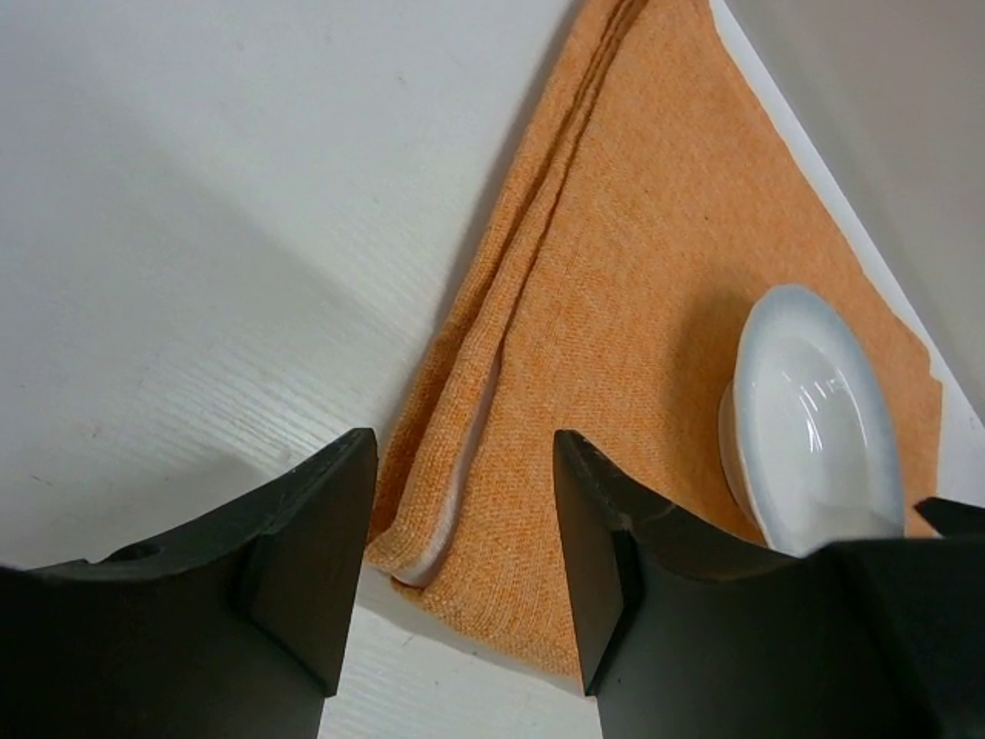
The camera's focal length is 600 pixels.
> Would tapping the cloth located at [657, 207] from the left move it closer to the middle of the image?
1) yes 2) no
2)
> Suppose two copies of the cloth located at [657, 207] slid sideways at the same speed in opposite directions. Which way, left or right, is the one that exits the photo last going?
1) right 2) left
2)
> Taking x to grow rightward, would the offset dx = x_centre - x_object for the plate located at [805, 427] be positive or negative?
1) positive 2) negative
2)
